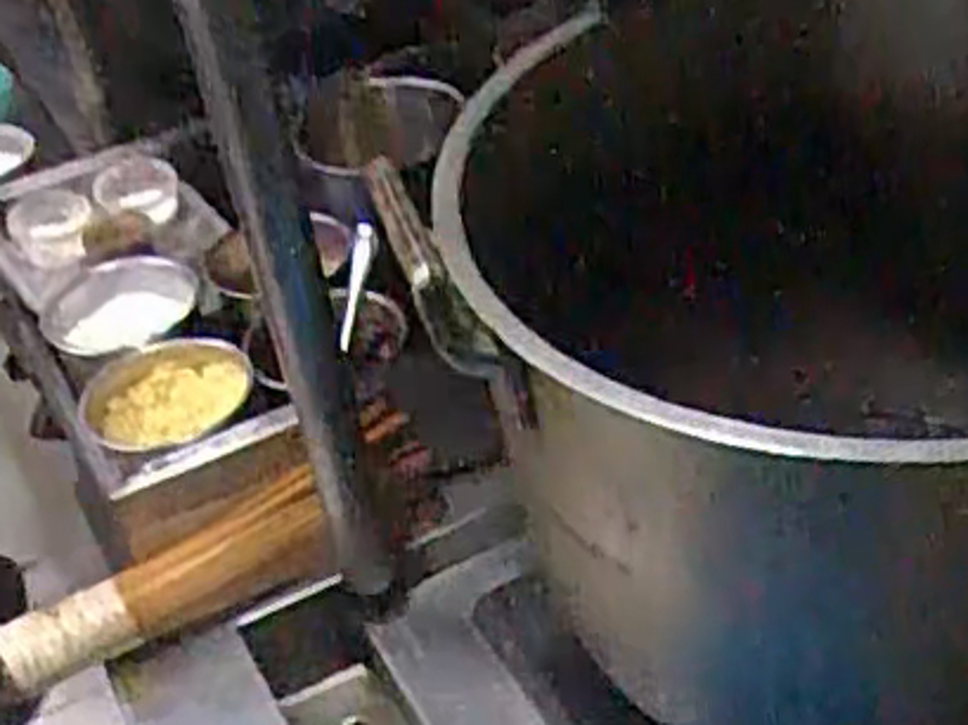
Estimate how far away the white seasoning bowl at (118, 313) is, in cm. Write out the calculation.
Endpoints: (40, 328), (198, 281)
Actual span ≈ 12.6 cm
Span in pixels = sqrt((198 - 40)^2 + (328 - 281)^2) = 165 px
Focal length ≈ 1370 px
Depth = focal length * actual span / span in pixels = 1370 * 12.6 / 165 = 104.6 cm
